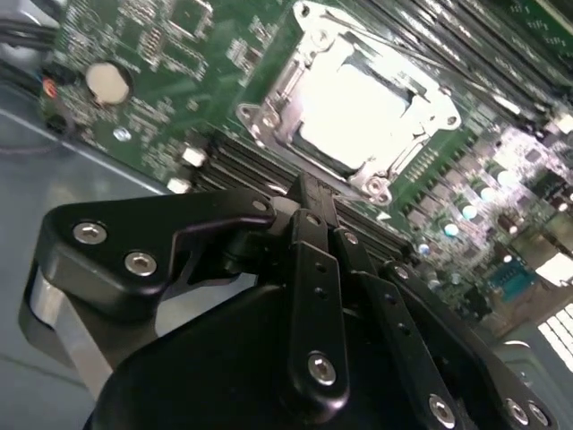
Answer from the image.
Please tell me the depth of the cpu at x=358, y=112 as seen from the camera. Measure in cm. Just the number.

18.1

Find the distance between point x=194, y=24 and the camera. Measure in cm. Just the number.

16.9

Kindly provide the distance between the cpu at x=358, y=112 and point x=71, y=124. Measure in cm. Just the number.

14.8

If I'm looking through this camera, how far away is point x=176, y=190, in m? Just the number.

0.195

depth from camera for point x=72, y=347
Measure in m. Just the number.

0.069

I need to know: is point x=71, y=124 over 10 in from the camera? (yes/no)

no

